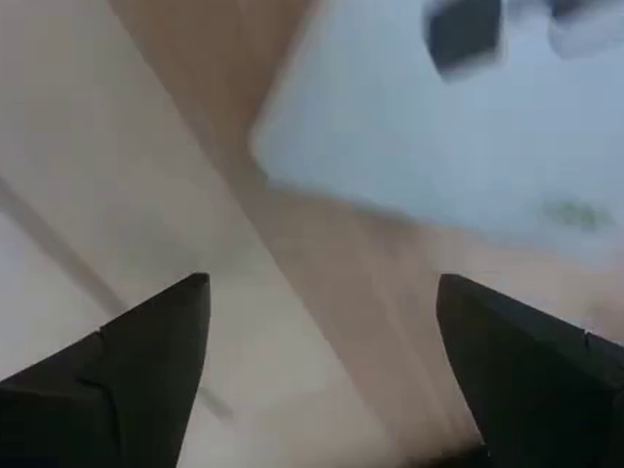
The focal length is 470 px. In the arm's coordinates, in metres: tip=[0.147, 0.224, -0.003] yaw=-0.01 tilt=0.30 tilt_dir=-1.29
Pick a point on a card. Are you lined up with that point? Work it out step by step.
Card: at (497, 92)
Going straight down, the gripper lands at: (323, 274)
Gap right in the picture: about 0.029 m
Gap up in the picture: about 0.046 m
Picture right, in the arm's axes = (cos(yaw), sin(yaw)) = (cos(-0.01), sin(-0.01)) = (1.000, -0.010)
Picture up, in the arm's axes = (-sin(yaw), cos(yaw)) = (0.010, 1.000)
Move = gap right * picture right + gap up * picture up = 0.029 * (1.000, -0.010) + 0.046 * (0.010, 1.000) = (0.029, 0.046) m
Goal = tip + move = (0.147, 0.224) + (0.029, 0.046) = (0.176, 0.270) m
Distance to move = sqrt(0.029^2 + 0.046^2) = 0.054 m
Lined up (within 0.02 m)? 0.054 >= 0.02, so no
